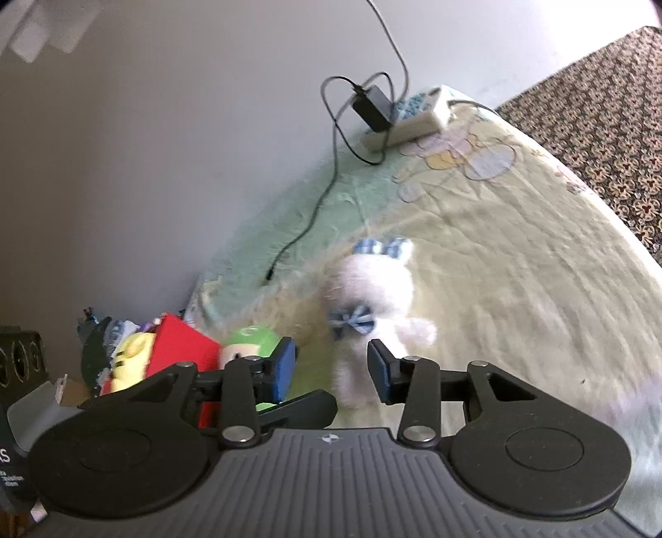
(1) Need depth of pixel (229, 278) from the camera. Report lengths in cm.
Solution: Approximately 61.9 cm
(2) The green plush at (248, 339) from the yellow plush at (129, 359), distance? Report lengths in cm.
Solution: Approximately 13.7 cm
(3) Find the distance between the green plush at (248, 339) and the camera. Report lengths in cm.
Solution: Approximately 29.1 cm
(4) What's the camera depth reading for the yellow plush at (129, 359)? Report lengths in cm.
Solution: Approximately 26.4 cm
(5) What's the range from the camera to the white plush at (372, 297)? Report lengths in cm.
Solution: Approximately 22.5 cm
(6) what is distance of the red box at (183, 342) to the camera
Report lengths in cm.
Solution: Approximately 32.5 cm
